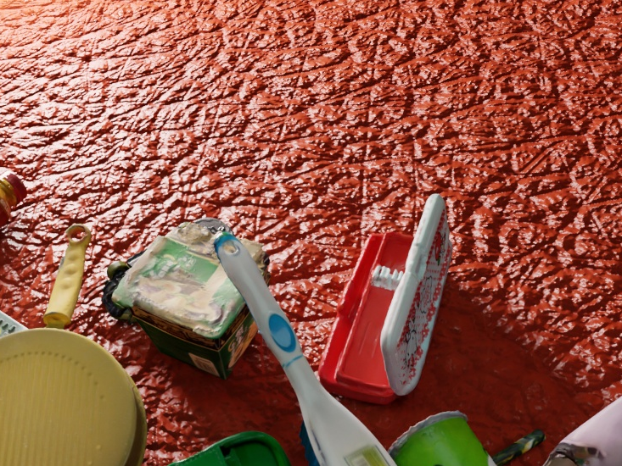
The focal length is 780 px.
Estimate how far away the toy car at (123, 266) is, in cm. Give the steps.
Endpoints: (110, 315), (213, 217)
Actual span ~ 15.0 cm
Apparent span = sqrt((213 - 110)**2 + (315 - 217)**2) = 142 px
Depth = focal length * actual span / apparent span = 780 * 15.0 / 142 = 82.4 cm
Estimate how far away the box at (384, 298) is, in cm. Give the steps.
Endpoints: (435, 193), (367, 402)
Actual span ~ 20.5 cm
Apparent span = sqrt((435 - 367)**2 + (402 - 193)**2) = 220 px
Depth = focal length * actual span / apparent span = 780 * 20.5 / 220 = 72.7 cm
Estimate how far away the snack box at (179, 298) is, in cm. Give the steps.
Endpoints: (211, 217), (211, 375)
Actual span ~ 15.0 cm
Apparent span = 375 - 217 = 158 px
Depth = focal length * actual span / apparent span = 780 * 15.0 / 158 = 74.1 cm
